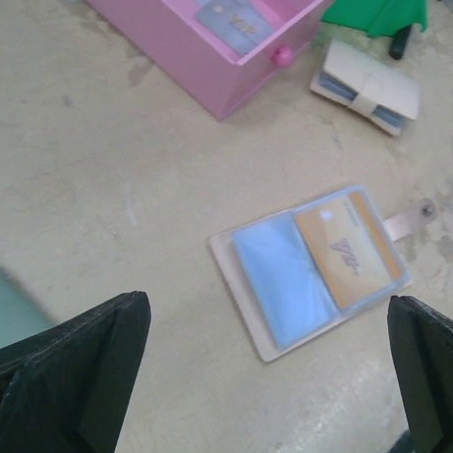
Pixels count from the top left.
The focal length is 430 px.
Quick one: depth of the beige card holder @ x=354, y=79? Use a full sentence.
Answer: The distance from the camera to the beige card holder @ x=354, y=79 is 405 mm.
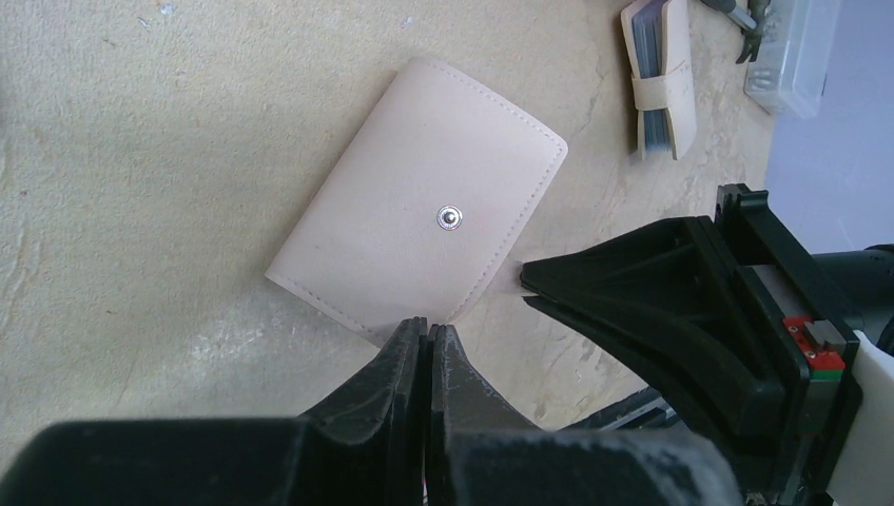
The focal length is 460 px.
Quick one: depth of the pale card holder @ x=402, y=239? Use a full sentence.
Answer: The distance from the camera to the pale card holder @ x=402, y=239 is 161 mm.
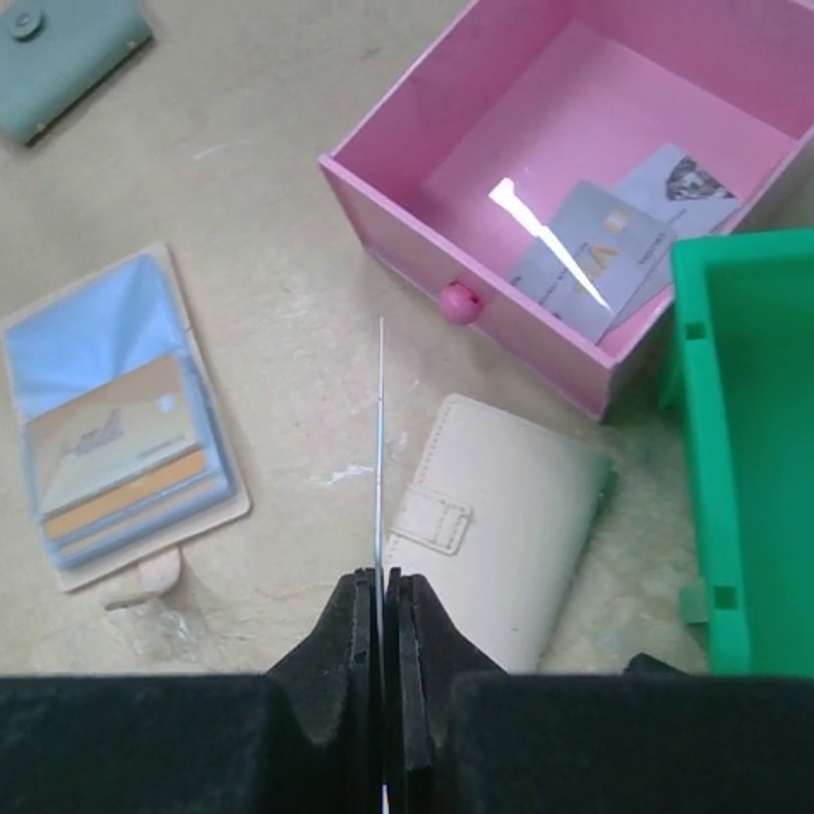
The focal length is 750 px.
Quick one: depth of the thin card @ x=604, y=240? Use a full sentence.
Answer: The distance from the camera to the thin card @ x=604, y=240 is 349 mm.
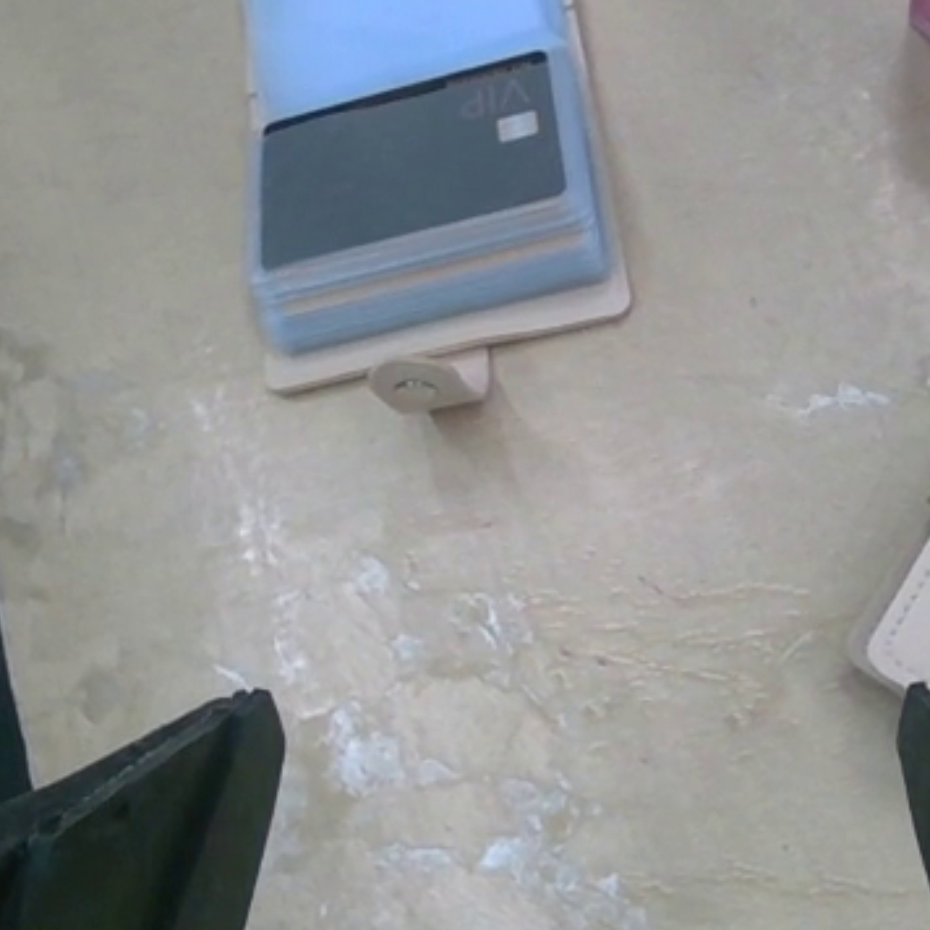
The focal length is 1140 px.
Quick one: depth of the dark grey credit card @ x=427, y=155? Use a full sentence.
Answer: The distance from the camera to the dark grey credit card @ x=427, y=155 is 310 mm.
